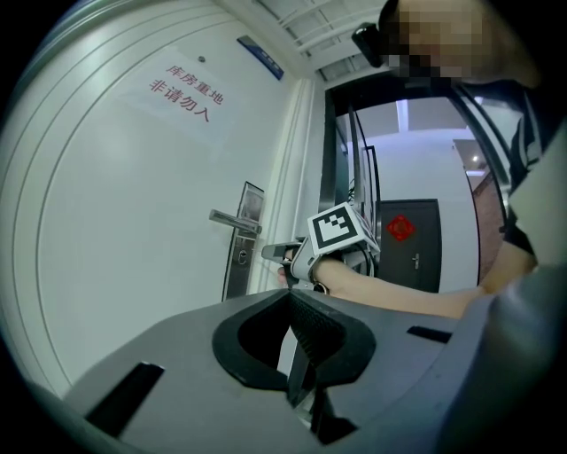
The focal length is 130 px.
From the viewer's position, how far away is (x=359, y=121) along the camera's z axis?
103.9 centimetres

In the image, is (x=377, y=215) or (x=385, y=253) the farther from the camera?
(x=385, y=253)

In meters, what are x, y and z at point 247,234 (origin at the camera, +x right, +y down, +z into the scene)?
(-0.102, 0.025, 0.359)

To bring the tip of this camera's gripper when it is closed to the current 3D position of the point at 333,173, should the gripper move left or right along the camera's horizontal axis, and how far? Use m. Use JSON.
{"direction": "right", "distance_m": 0.258}

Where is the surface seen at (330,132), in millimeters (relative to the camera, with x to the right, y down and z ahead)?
(306, -631, 775)

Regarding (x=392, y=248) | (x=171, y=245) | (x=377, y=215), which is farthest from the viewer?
(x=392, y=248)

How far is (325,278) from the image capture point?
0.17 m

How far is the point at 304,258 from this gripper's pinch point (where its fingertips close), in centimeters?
7.1

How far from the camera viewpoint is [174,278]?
0.733ft

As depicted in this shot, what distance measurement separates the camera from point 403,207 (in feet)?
9.06

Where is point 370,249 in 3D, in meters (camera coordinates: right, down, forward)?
(0.120, 0.034, 0.167)

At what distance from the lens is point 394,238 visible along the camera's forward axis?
273.6cm

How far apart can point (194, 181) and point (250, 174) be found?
0.535 ft

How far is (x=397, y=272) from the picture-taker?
98.63 inches

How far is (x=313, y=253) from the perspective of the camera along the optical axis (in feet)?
0.56

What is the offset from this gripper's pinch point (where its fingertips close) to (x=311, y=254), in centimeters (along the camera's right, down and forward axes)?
(2.8, -1.4, 6.4)

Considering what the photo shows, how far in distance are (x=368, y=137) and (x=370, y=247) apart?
5.07 m

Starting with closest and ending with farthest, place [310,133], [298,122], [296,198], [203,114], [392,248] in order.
[203,114]
[296,198]
[298,122]
[310,133]
[392,248]

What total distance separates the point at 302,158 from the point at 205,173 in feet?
1.24

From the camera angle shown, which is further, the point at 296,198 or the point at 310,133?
the point at 310,133

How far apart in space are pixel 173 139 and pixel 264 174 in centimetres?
27.4

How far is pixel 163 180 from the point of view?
0.686ft

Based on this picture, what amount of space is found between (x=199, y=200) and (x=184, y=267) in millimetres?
151

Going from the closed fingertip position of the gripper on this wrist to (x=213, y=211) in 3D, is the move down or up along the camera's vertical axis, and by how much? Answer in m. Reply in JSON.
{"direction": "up", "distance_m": 0.080}

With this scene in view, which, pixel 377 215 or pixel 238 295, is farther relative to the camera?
pixel 377 215

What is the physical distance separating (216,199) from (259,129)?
289 mm

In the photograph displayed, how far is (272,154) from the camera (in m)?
0.44
